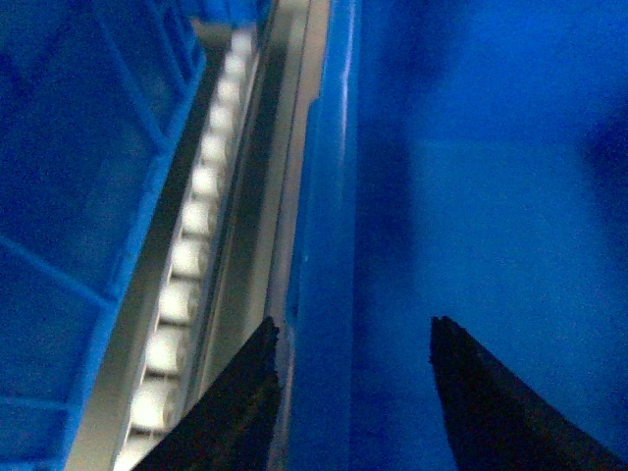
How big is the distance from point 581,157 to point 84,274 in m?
0.381

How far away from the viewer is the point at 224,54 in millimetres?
421

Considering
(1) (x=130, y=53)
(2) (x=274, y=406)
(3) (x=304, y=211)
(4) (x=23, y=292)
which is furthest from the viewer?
(1) (x=130, y=53)

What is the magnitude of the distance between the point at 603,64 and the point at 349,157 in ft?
0.755

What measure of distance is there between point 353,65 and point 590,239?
25.1 cm

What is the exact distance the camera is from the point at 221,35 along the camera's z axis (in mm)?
437

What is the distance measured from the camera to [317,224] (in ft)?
0.393

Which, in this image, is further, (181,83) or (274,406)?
(181,83)

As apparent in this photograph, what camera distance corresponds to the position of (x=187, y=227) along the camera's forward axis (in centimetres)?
31.4

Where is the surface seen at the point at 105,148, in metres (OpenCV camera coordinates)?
(-0.142, -0.063, 0.258)

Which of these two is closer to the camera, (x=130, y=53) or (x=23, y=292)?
(x=23, y=292)

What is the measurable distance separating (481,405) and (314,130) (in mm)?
99

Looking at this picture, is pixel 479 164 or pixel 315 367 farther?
pixel 479 164

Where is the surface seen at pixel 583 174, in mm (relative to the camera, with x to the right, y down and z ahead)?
(212, -58, 322)

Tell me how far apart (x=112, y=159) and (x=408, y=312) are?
226mm

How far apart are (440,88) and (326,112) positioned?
181 millimetres

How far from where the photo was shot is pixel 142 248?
32.4 cm

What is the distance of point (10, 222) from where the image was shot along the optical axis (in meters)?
0.182

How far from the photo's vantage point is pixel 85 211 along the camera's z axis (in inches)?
9.48

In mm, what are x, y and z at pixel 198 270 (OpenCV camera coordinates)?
(-97, 20, 308)

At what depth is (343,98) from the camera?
145 mm

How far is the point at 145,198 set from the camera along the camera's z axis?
31.3cm

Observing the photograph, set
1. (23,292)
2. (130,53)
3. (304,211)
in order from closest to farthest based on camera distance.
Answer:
1. (304,211)
2. (23,292)
3. (130,53)
